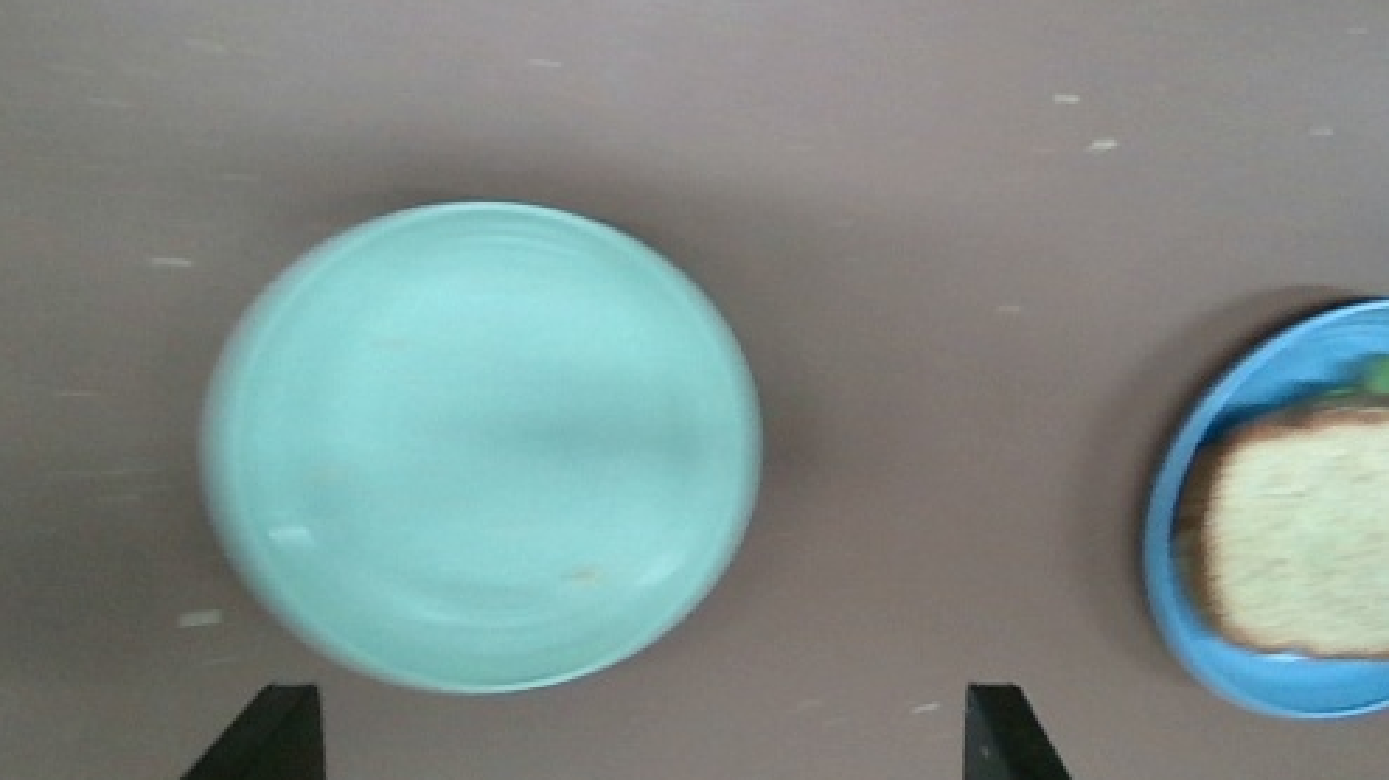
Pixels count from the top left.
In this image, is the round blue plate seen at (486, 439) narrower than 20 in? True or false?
true
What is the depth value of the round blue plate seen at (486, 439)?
43.2 cm
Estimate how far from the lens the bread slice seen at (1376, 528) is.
45.7 cm
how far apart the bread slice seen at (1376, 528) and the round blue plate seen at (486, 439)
37.4 cm
